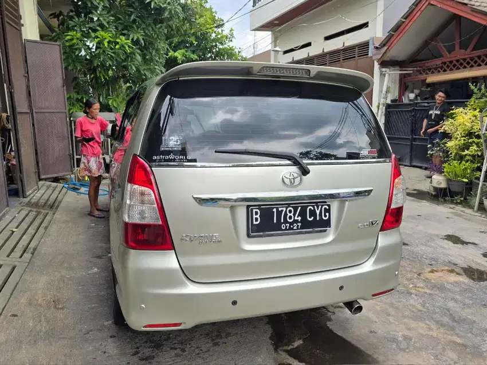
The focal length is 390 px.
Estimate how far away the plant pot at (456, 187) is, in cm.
671.9
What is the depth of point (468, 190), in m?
6.734
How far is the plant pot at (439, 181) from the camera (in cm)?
686.9
